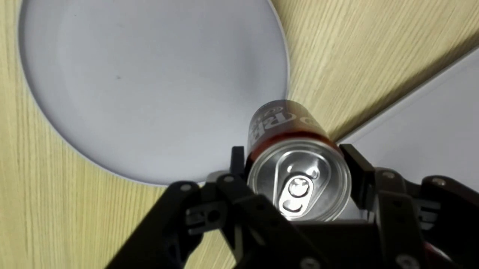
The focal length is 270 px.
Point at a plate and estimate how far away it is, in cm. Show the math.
Location: (149, 93)
Edge pixels: (31, 92), (287, 92)
Size in pixels = 287 - 31 = 256 px
True size: about 26.3 cm
Distance = focal length * true size / size in pixels = 270 * 26.3 / 256 = 27.7 cm
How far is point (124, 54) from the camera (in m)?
0.276
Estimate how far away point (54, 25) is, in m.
0.261
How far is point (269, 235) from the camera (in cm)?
8.4
